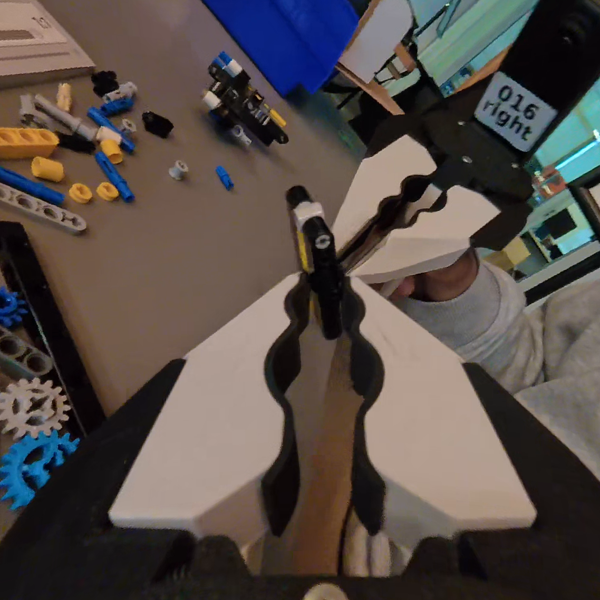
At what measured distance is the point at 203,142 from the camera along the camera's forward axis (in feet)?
0.926

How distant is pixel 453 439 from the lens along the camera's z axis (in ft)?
0.242

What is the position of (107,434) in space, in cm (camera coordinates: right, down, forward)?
(-3.4, 2.5, 7.9)

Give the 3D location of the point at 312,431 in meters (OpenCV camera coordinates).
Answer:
(0.007, 0.066, 0.209)

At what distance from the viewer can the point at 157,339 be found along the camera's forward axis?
0.564 ft

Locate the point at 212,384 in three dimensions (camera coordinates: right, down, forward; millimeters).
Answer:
(-18, 18, 90)

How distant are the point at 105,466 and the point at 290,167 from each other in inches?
12.91

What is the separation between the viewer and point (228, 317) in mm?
209

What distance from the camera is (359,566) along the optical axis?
0.626 ft

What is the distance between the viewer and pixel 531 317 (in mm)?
386

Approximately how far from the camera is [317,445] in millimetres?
211

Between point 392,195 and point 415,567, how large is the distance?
0.502ft

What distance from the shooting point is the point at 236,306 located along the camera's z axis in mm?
219

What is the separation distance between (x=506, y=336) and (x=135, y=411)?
321 millimetres

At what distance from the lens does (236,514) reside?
0.214 ft
